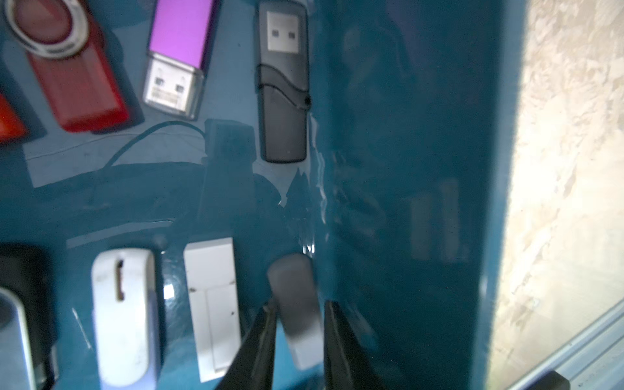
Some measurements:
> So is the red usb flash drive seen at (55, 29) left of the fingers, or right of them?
left
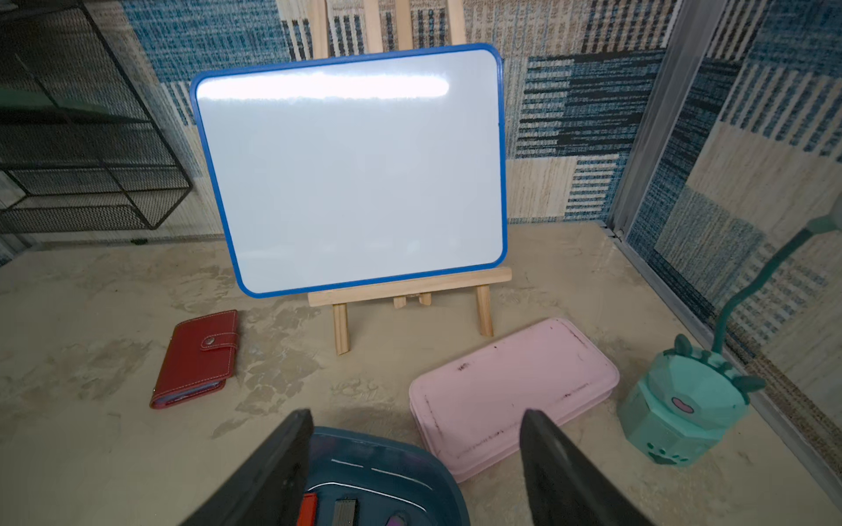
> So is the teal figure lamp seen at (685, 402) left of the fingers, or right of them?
right
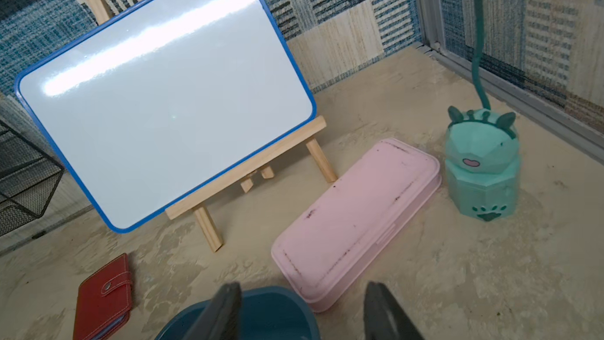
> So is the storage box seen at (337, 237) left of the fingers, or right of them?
right
